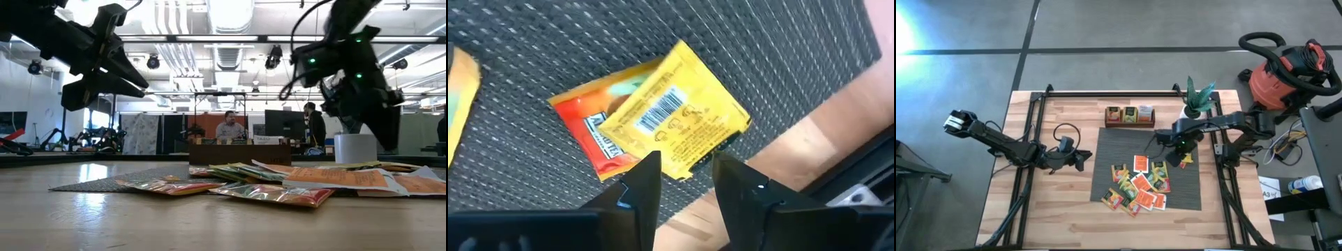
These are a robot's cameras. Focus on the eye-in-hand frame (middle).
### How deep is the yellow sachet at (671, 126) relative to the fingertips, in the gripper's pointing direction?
3.1 cm

